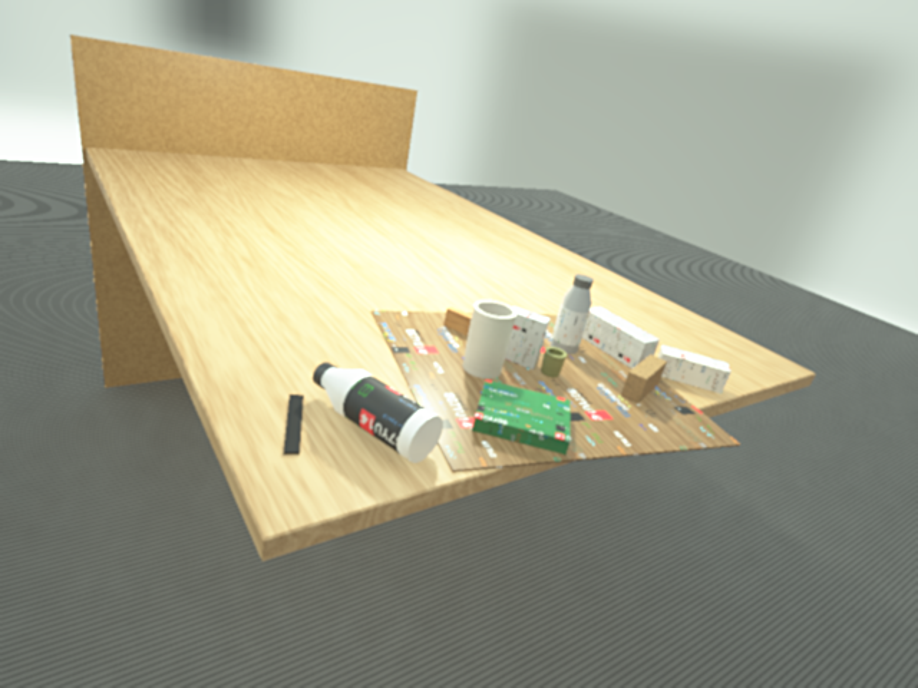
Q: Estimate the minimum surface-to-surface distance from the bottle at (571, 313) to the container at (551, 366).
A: Around 6.5 cm.
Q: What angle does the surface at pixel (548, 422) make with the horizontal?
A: Around 0 deg.
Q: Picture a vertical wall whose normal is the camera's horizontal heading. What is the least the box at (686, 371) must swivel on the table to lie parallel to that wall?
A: Around 16 deg.
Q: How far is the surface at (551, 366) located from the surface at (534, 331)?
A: Around 5.5 cm.
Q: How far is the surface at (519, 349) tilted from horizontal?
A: Around 90 deg.
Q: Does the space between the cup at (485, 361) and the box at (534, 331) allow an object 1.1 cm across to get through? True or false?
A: True.
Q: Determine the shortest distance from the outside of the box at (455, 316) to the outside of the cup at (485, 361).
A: Around 6.7 cm.
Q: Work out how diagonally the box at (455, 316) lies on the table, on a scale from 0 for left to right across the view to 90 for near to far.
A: Around 32 deg.
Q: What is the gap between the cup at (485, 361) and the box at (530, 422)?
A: Around 3.9 cm.
